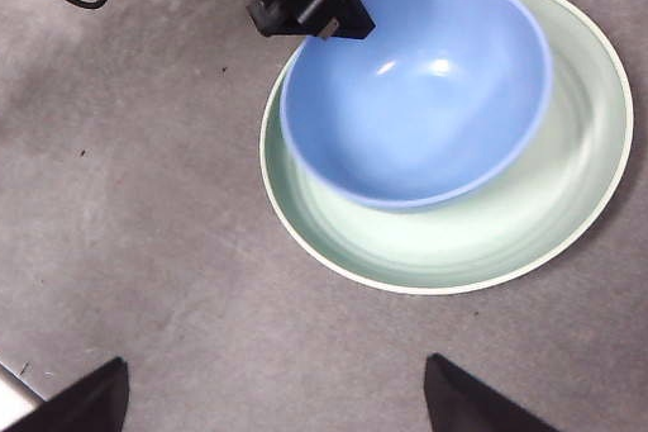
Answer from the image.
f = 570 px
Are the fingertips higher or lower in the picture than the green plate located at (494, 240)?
lower
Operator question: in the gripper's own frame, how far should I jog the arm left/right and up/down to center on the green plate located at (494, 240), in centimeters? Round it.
12 to the right, then 4 down
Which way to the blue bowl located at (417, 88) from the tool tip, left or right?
right
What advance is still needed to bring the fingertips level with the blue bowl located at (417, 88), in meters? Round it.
0.27
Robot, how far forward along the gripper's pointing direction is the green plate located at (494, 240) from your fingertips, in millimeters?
186
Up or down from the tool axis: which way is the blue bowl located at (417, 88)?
up
